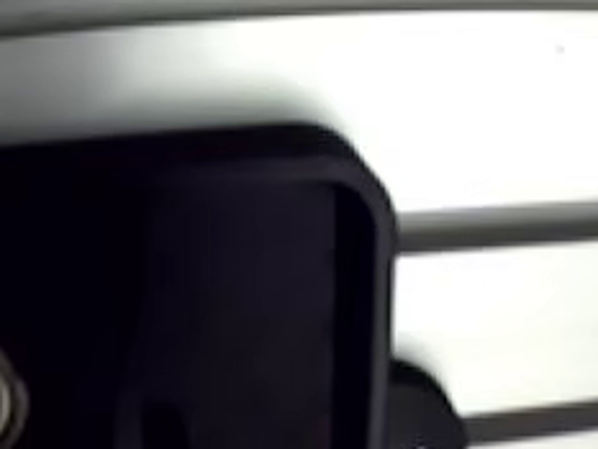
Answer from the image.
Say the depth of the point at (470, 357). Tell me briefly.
Maybe 21.4 centimeters.
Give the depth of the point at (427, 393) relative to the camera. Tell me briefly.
Roughly 20.5 centimeters from the viewpoint.
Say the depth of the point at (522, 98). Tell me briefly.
Somewhere near 19.4 centimeters.
